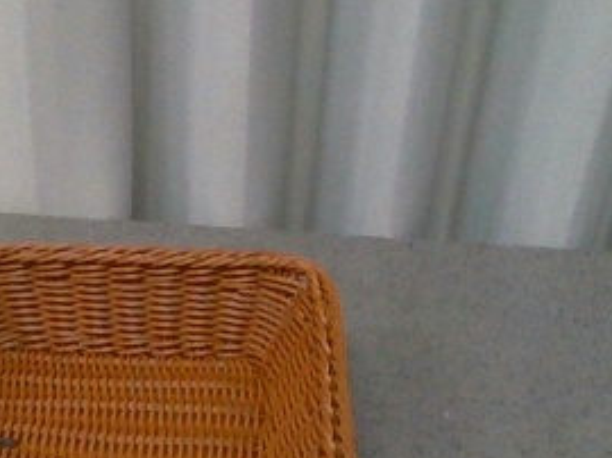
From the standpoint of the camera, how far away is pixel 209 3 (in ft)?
2.105

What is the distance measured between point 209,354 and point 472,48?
31.0 cm

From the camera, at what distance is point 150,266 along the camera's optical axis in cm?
53.2

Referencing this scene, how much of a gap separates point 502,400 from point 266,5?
308mm

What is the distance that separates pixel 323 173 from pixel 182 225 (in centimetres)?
12.1

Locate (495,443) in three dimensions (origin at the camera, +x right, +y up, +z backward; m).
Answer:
(0.104, -0.121, -0.528)

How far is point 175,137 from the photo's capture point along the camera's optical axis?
0.706m

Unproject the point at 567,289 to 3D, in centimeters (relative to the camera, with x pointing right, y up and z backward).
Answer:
(18.7, -4.4, -69.4)

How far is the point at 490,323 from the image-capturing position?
0.642 metres

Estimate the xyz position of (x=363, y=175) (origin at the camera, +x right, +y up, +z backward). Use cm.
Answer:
(4.3, 4.2, -72.8)

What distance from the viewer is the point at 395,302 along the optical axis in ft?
2.156

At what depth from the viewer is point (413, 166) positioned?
0.717 m

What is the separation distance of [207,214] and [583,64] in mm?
299

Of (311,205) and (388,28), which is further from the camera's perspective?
(311,205)

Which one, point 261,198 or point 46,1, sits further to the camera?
point 261,198

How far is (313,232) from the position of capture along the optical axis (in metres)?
0.750

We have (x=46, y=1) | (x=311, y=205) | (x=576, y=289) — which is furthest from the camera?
(x=311, y=205)

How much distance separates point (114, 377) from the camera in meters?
0.522

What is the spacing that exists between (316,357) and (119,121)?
0.967ft

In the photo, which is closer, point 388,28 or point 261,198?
point 388,28

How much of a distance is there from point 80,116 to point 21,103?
46mm

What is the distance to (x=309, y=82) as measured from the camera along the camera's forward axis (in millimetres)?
706

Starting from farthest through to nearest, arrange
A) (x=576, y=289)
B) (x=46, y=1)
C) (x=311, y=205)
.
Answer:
(x=311, y=205) > (x=576, y=289) > (x=46, y=1)
